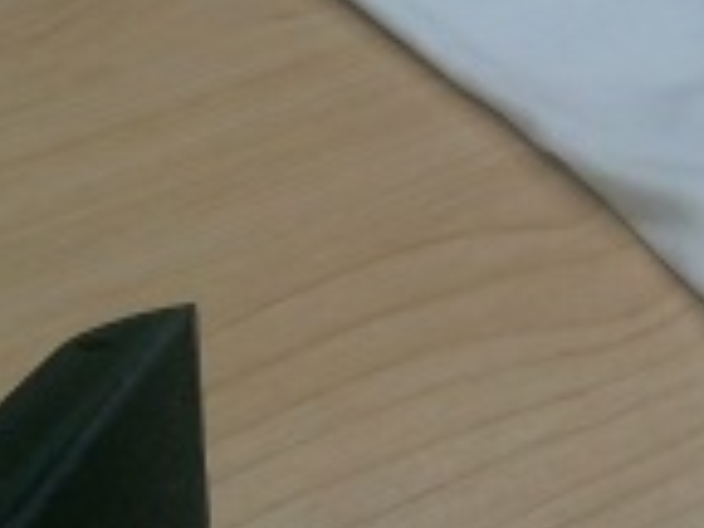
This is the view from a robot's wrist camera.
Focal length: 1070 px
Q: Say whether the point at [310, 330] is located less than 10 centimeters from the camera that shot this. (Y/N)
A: N.
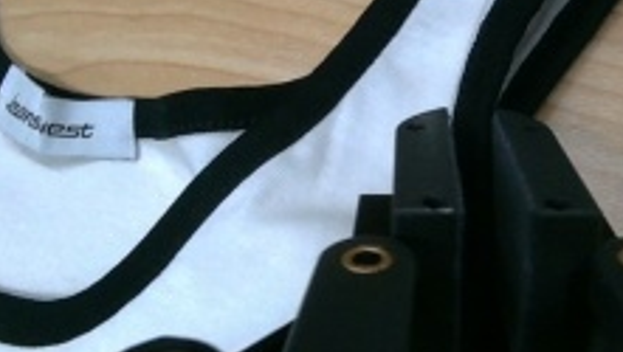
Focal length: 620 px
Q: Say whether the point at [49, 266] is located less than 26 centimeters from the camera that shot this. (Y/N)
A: Y.
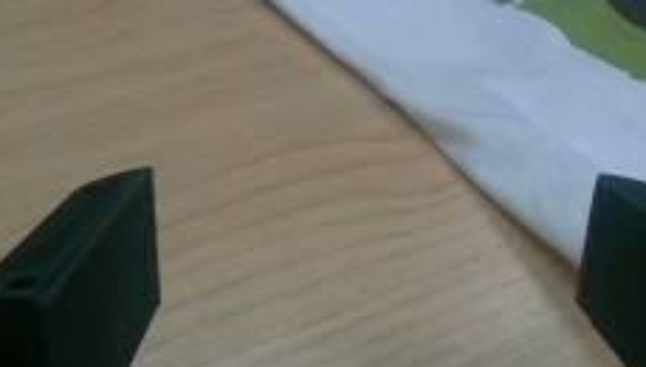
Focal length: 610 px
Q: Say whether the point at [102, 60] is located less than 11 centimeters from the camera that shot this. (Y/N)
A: N.
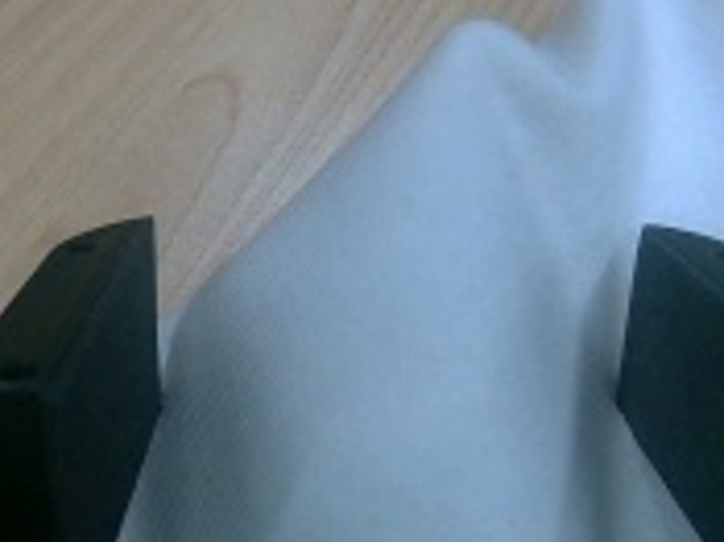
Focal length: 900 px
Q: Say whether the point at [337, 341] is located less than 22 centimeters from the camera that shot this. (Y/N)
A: Y.
